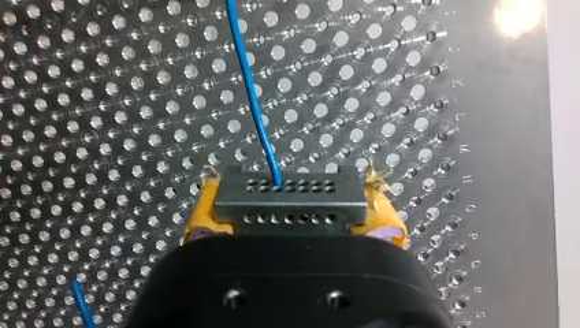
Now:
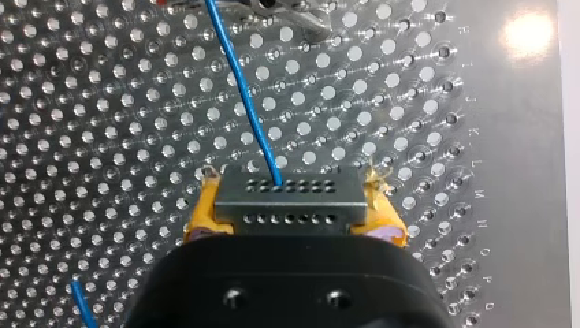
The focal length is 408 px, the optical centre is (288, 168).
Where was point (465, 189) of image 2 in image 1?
[453, 174]
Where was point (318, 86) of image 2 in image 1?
[304, 72]
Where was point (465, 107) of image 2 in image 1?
[452, 91]
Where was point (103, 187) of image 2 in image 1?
[90, 178]
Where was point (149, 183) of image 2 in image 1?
[137, 173]
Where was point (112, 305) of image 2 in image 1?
[103, 296]
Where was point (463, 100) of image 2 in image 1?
[449, 84]
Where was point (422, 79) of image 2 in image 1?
[408, 64]
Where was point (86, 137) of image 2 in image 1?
[72, 127]
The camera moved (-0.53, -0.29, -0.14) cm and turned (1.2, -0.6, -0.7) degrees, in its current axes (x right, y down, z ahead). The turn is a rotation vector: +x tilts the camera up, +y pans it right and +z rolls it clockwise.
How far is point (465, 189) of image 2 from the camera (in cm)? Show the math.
Match in image 1: (453, 174)
Lens distortion: small
With the camera's turn undone = (453, 174) rotated by (-1.2, 0.6, 0.7) degrees = (458, 185)
Parallax in x = 458 - 465 = -7 px, too small to triangulate
Depth ≈ 26.3 cm
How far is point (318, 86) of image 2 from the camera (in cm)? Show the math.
Match in image 1: (304, 72)
Lens distortion: small
With the camera's turn undone = (304, 72) rotated by (-1.2, 0.6, 0.7) degrees = (309, 81)
Parallax in x = 309 - 318 = -9 px, too small to triangulate
Depth ≈ 26.4 cm
